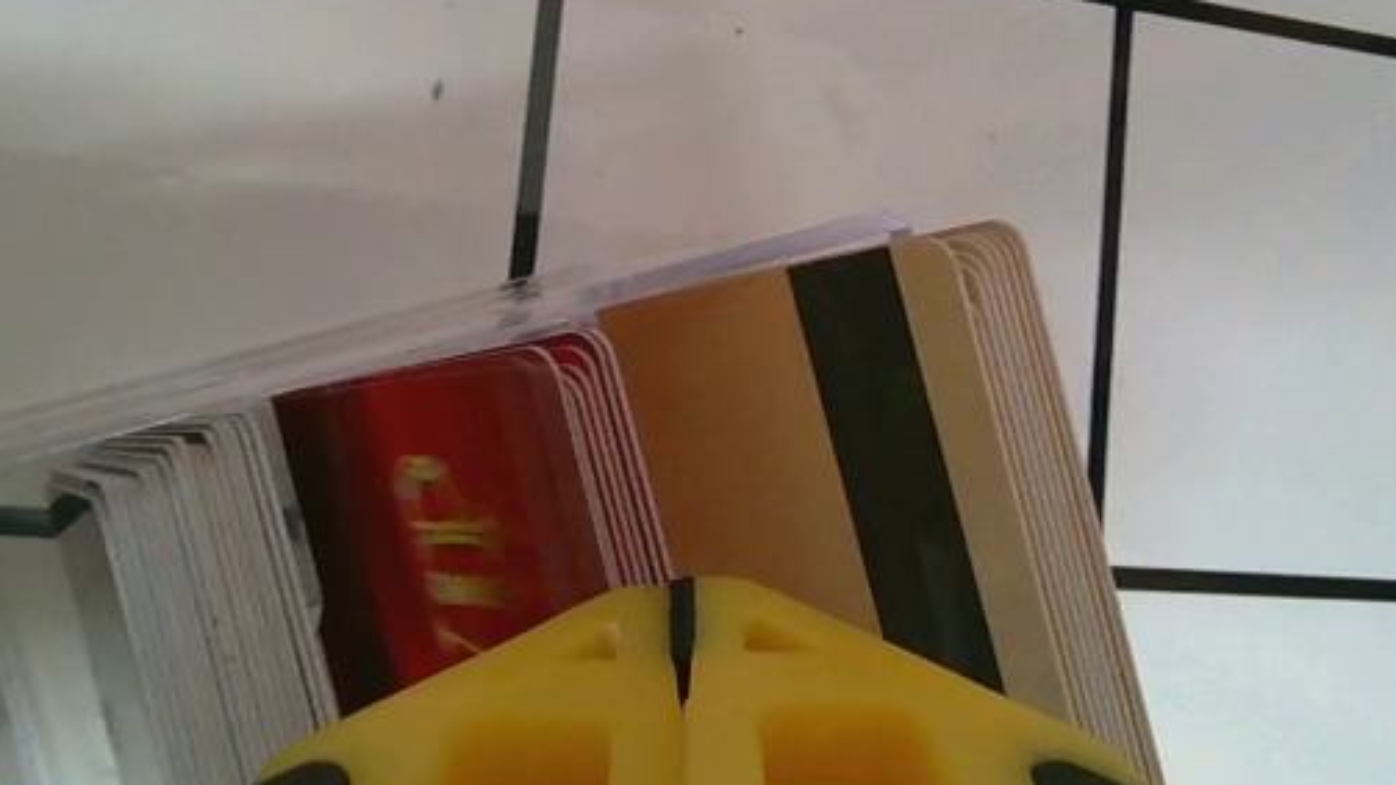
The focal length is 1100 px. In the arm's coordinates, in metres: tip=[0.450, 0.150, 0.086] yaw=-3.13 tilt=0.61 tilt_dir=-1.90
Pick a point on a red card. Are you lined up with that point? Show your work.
Red card: pixel (442, 525)
Where the gripper would land, going straight down: (568, 529)
Gap right in the picture ≈ -0.020 m
Gap up in the picture ≈ 0.009 m
Picture right, in the arm's axes = (cos(yaw), sin(yaw)) = (cos(-3.13), sin(-3.13)) = (-1.000, -0.012)
Picture up, in the arm's axes = (-sin(yaw), cos(yaw)) = (0.012, -1.000)
Move = gap right × picture right + gap up × picture up = -0.020 × (-1.000, -0.012) + 0.009 × (0.012, -1.000) = (0.020, -0.009) m
Goal = tip + move = (0.450, 0.150) + (0.020, -0.009) = (0.470, 0.141) m
Length of the move = √(0.020² + (-0.009)²) = 0.022 m
Lined up (within 0.02 m)? 0.022 ≥ 0.02, so no
